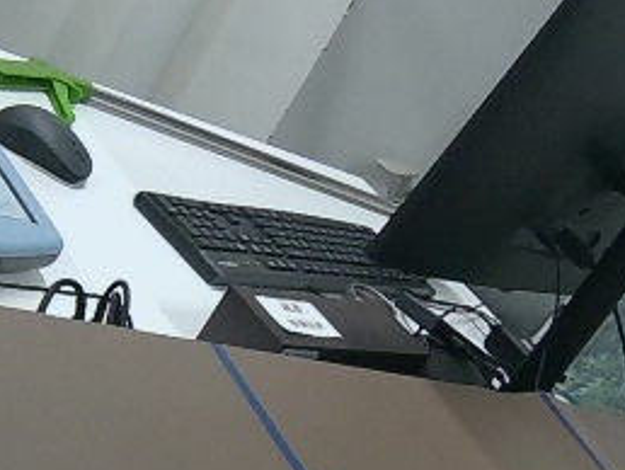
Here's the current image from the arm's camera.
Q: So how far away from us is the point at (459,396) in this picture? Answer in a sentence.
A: The point at (459,396) is at a depth of 0.924 meters.
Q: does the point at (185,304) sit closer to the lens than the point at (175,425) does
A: nope
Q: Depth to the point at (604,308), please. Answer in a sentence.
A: The camera is separated from the point at (604,308) by 1.141 meters.
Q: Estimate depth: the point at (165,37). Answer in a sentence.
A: The z-distance from the camera to the point at (165,37) is 2.610 meters.
